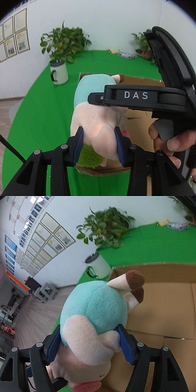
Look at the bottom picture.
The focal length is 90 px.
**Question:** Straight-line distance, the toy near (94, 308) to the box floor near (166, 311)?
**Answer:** About 0.8 ft

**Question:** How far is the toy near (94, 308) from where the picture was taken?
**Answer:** About 0.3 ft

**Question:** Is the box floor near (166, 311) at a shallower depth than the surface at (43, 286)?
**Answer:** Yes

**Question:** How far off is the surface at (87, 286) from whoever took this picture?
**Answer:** About 0.4 ft

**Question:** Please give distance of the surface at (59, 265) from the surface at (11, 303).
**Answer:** About 22.6 ft

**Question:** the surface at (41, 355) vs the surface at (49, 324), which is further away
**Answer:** The surface at (49, 324)

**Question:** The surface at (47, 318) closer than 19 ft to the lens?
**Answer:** Yes

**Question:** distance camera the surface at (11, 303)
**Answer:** About 16.9 ft

